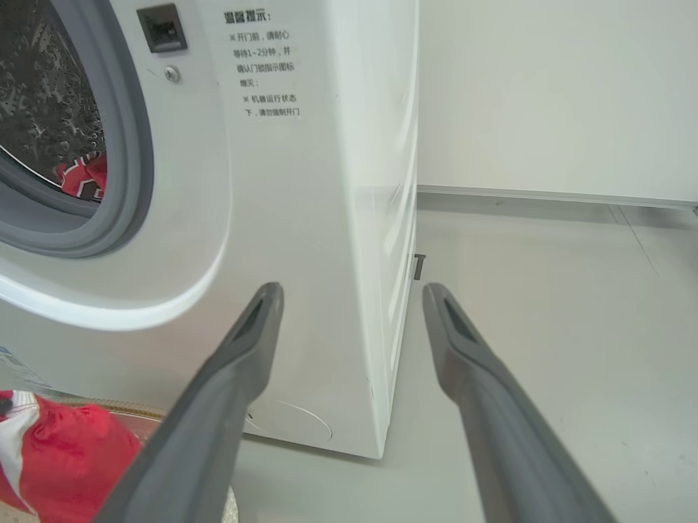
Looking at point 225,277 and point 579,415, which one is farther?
point 579,415

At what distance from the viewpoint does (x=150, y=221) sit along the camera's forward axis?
256 mm

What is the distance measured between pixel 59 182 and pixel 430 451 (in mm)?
523

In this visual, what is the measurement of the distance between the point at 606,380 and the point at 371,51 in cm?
53.3

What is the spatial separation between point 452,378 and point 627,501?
47.1 cm

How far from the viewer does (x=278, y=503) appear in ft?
1.299

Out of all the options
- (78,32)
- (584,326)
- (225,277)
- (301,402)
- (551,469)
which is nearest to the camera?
(551,469)

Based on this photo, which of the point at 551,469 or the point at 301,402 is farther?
the point at 301,402

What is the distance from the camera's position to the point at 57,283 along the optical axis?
341 millimetres

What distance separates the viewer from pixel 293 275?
0.768 ft

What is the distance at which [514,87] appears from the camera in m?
0.625

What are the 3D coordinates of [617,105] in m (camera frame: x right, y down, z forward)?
(0.458, -0.267, 0.606)

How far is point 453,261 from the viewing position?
712 mm

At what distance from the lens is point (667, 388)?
18.86 inches

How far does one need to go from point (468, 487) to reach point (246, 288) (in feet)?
1.135

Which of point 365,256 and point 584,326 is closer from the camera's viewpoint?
point 365,256

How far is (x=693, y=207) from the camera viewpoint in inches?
27.11

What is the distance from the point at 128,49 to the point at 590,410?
0.599 meters

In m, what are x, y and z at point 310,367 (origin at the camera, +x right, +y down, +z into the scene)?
(-0.033, 0.089, 0.300)

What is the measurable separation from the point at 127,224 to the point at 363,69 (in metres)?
0.201

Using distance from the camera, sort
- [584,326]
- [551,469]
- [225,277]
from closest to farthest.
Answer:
1. [551,469]
2. [225,277]
3. [584,326]

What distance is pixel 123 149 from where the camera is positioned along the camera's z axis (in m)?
0.215

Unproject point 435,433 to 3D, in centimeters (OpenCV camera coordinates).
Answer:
(10.8, 21.6, 45.0)
